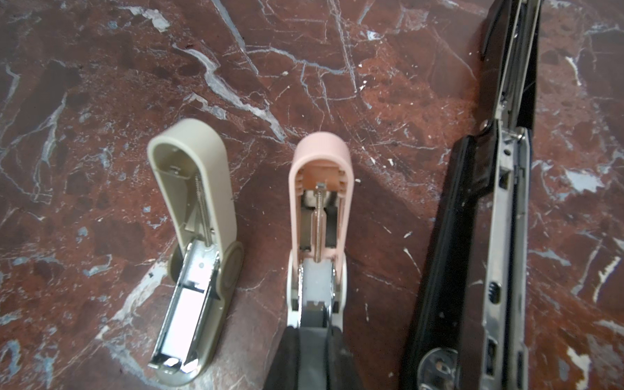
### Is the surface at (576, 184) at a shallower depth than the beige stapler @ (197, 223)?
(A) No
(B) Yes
(A)

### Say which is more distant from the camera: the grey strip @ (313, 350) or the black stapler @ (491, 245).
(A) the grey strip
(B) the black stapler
(B)

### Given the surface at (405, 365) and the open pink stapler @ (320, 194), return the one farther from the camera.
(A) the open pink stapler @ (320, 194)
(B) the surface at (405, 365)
(B)

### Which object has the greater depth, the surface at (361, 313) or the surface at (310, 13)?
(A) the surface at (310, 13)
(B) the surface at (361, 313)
(A)

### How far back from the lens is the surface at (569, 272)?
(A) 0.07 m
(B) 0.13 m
(B)

